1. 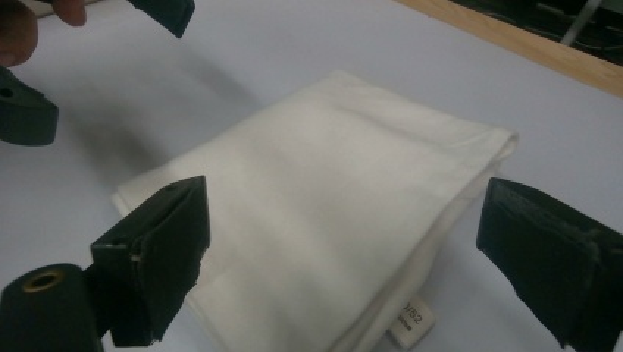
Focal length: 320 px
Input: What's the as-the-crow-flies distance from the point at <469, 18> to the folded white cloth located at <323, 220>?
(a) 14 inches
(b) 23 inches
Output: (a) 14 inches
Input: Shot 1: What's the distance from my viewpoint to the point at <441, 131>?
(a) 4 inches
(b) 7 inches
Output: (b) 7 inches
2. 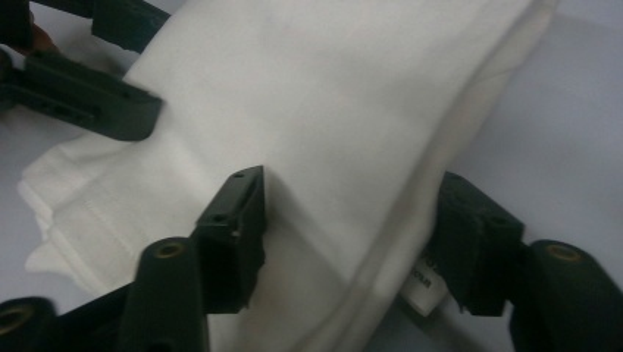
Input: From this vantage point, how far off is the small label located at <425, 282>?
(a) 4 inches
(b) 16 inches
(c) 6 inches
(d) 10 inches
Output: (a) 4 inches
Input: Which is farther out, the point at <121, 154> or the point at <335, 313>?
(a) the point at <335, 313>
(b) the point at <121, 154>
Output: (b) the point at <121, 154>
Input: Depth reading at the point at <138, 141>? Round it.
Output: 5 inches.
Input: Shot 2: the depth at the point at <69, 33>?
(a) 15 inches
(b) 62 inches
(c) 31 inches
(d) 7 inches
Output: (d) 7 inches
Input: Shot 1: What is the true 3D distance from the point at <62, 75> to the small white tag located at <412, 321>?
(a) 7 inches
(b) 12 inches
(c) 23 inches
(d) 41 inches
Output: (b) 12 inches
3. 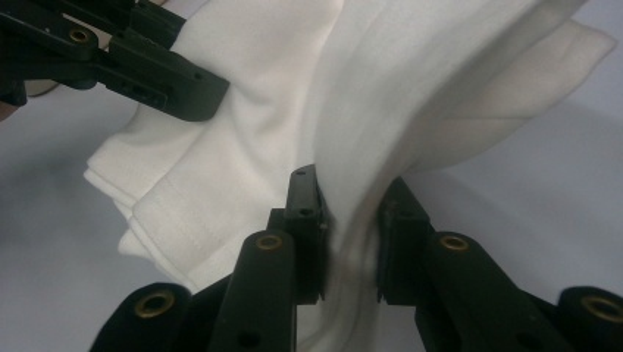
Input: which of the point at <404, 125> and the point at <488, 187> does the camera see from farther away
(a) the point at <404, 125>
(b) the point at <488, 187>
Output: (b) the point at <488, 187>
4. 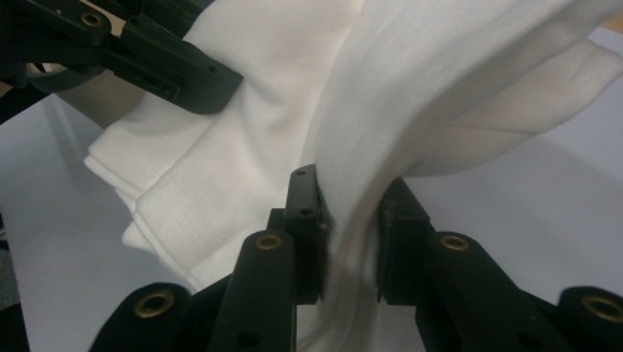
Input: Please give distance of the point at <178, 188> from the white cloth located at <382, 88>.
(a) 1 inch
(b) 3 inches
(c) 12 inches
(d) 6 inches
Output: (b) 3 inches
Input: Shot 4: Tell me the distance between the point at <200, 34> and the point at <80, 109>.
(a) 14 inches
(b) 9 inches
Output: (b) 9 inches
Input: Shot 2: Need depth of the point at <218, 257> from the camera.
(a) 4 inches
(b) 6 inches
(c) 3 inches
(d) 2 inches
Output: (c) 3 inches
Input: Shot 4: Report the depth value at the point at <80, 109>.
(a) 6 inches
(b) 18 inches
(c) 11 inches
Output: (c) 11 inches
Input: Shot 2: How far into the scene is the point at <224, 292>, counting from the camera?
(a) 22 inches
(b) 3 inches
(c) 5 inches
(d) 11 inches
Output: (b) 3 inches
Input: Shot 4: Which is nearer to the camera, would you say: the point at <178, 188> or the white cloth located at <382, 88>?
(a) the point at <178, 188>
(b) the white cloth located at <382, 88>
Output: (b) the white cloth located at <382, 88>
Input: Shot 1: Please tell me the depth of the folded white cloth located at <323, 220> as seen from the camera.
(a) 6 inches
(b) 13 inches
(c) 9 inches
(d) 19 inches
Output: (a) 6 inches
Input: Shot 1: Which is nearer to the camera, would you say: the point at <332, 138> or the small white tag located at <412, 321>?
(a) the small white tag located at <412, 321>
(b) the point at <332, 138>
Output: (a) the small white tag located at <412, 321>
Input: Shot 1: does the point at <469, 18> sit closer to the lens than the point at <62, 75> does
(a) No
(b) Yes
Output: (a) No
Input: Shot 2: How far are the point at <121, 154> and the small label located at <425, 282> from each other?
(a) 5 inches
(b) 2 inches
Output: (a) 5 inches
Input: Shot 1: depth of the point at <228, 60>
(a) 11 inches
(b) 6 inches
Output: (a) 11 inches
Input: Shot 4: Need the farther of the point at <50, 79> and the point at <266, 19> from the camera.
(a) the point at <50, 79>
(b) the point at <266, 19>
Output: (a) the point at <50, 79>
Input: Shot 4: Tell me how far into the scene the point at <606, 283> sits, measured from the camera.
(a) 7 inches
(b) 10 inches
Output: (a) 7 inches
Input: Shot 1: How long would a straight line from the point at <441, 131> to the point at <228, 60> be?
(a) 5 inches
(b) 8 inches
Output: (b) 8 inches
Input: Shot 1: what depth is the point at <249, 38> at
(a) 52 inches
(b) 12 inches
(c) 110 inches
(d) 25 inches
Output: (b) 12 inches
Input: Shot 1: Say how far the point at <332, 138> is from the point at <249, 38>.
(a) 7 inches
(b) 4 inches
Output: (a) 7 inches
